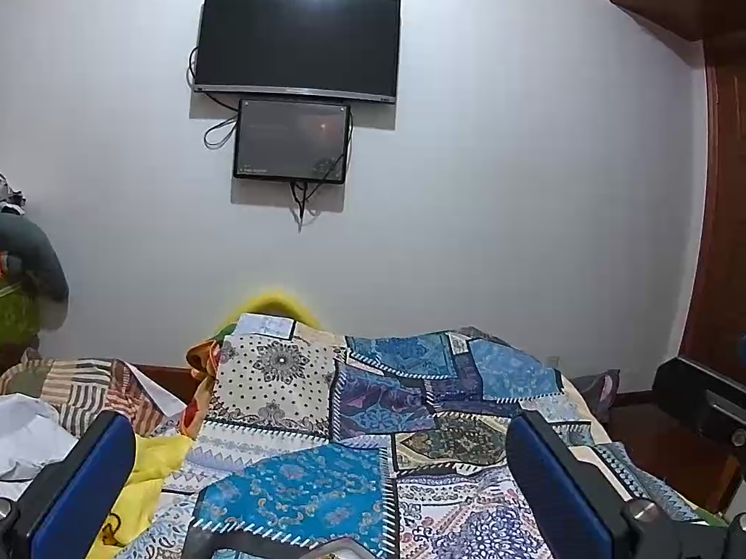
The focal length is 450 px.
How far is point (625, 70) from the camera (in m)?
1.57
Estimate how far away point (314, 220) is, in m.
1.66
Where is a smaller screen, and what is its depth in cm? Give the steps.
Location: (292, 141)
Opposite edges: (235, 138), (346, 143)
Apparent size = sqrt((346 - 235)^2 + (143 - 138)^2) = 111 px
Physical size ≈ 39.3 cm
Depth = focal length * physical size / apparent size = 450 * 39.3 / 111 = 159.3 cm
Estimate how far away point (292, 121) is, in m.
1.50
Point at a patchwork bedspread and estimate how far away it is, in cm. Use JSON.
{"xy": [472, 555], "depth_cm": 36.1}
